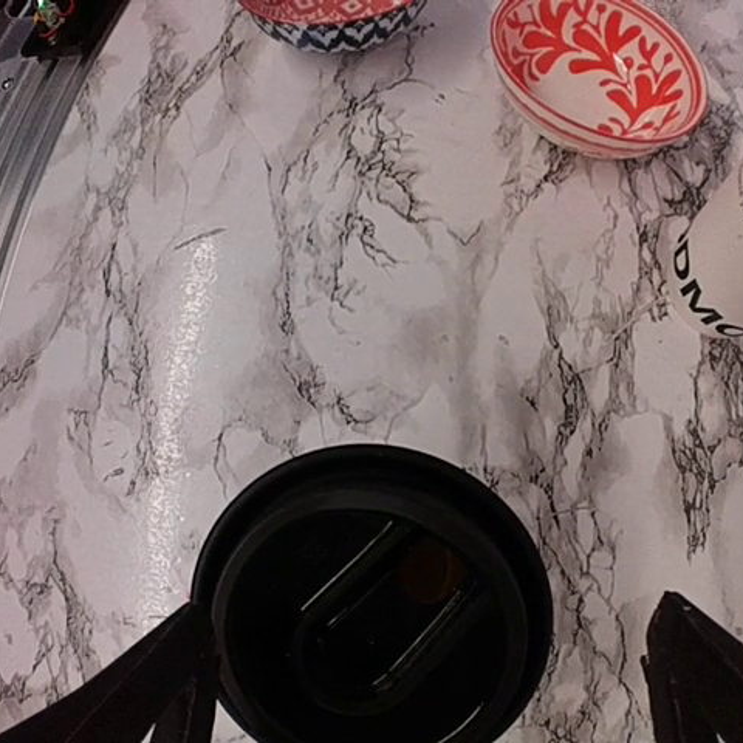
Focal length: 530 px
Which horizontal and vertical shift centers the end effector on the cup at column 742, row 270? Answer: 12.8 cm right and 4.0 cm up, then it's aligned.
Along the direction of approach, how far does the cup at column 742, row 270 lie ahead of the tips? Answer: That'd be 12.7 cm.
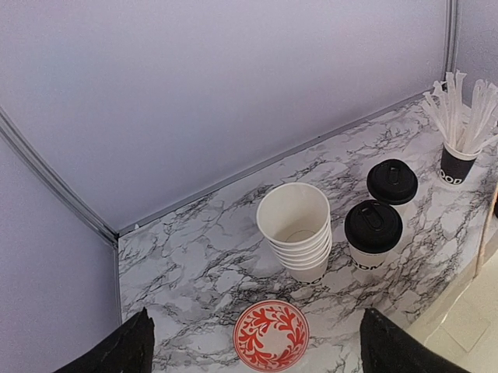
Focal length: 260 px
Which horizontal and vertical shift centers the end effector on the red patterned bowl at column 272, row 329? Answer: 2.9 cm right and 28.1 cm down, then it's aligned.
Along the direction of approach, how far does the lid at column 372, row 224 lie ahead of the tips? Answer: That'd be 23.6 cm.
